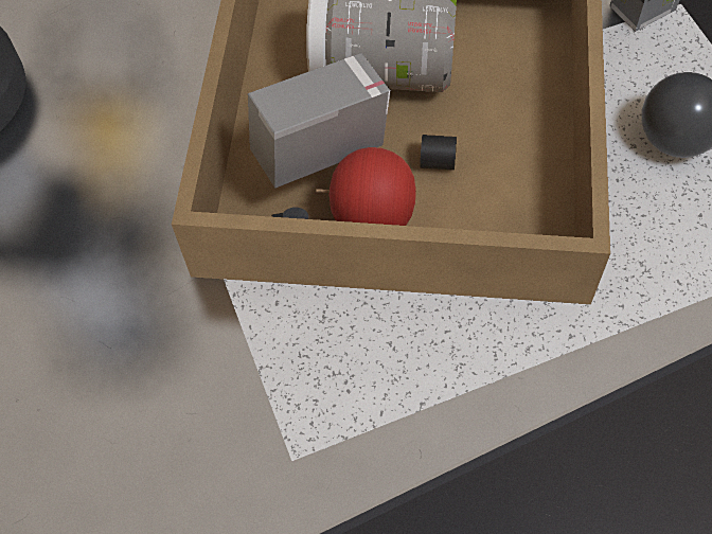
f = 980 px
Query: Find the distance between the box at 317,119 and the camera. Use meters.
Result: 0.680 meters
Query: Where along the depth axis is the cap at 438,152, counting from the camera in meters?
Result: 0.760 meters
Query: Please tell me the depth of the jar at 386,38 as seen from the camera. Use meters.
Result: 0.752 meters
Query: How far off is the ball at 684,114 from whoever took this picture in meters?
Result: 0.731 meters
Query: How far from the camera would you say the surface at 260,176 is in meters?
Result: 0.783 meters
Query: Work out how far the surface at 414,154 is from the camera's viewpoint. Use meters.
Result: 0.789 meters
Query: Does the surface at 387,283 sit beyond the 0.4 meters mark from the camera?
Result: yes
